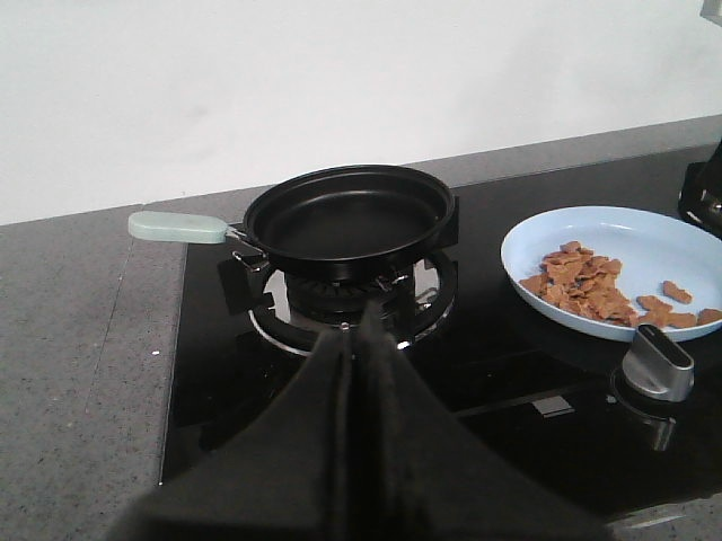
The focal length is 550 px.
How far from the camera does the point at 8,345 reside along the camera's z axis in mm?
464

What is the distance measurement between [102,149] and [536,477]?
0.575 metres

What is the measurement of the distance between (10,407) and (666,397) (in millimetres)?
443

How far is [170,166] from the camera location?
2.215 ft

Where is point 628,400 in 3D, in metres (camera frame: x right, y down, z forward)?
(0.170, 0.099, 0.355)

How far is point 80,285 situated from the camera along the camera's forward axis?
0.536m

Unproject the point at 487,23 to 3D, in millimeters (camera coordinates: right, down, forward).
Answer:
(151, -267, 668)

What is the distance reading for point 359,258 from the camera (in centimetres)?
36.3

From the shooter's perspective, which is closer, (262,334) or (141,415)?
(141,415)

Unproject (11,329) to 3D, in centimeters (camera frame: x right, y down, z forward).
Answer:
(-30.3, 7.3, 48.3)

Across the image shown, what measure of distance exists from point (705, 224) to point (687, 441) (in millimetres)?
269

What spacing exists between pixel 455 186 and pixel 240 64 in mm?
286

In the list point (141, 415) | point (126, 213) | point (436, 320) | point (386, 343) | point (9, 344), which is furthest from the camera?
point (126, 213)

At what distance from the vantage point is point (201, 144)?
66.9 cm

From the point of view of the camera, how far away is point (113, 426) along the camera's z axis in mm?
378

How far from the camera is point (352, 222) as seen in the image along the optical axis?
47.5cm

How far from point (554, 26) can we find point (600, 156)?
0.561 feet

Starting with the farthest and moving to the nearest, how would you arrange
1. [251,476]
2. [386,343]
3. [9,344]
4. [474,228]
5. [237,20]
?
[237,20] > [474,228] > [9,344] > [386,343] > [251,476]

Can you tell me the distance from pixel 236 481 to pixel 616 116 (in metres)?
0.826

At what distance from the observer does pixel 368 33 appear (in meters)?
0.644

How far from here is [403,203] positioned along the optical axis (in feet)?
1.574

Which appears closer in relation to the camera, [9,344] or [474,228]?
[9,344]

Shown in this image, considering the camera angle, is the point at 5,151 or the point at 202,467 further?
the point at 5,151
